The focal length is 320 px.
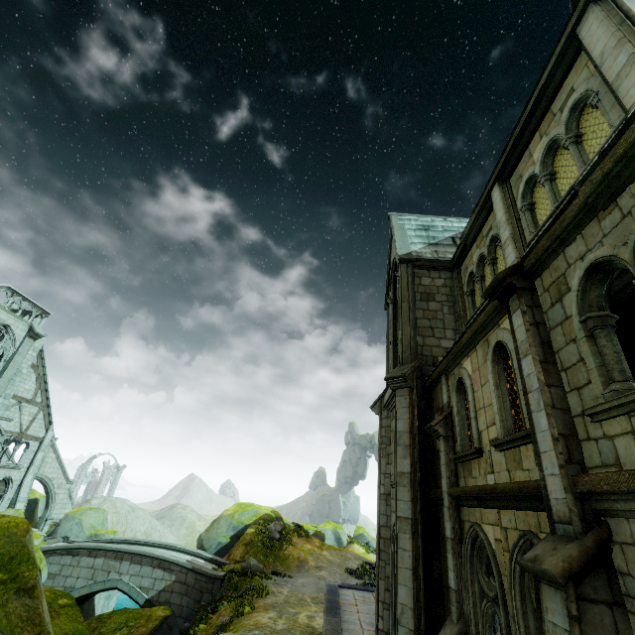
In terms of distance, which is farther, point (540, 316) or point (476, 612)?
point (476, 612)

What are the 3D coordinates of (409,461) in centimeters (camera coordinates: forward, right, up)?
(1000, 289, -455)

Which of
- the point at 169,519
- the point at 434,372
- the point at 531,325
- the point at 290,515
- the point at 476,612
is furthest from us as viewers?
the point at 290,515

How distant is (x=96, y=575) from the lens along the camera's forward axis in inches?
722

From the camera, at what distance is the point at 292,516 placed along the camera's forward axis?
76688mm

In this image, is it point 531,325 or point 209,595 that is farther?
point 209,595

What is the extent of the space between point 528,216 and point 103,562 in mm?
26992

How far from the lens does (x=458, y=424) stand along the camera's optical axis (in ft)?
28.0

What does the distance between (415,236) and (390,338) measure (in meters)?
5.46

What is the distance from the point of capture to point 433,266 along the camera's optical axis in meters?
14.2

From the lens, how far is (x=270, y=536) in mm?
23500

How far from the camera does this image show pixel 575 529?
12.6 ft

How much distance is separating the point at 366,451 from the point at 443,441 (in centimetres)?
7698

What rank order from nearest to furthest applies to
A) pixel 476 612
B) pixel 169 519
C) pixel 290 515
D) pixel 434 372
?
pixel 476 612 < pixel 434 372 < pixel 169 519 < pixel 290 515

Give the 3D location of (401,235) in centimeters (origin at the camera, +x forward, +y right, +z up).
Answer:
(1647, 435, 425)

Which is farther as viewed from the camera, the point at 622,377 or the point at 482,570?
the point at 482,570

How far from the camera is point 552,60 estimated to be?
24.5 ft

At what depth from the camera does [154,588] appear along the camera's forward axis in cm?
1797

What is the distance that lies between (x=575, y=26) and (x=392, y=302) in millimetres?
11539

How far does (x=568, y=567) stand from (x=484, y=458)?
361 centimetres

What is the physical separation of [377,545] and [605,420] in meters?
11.3

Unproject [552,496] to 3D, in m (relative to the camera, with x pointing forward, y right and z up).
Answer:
(4.34, 3.21, -2.45)

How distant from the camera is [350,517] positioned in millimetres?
76500
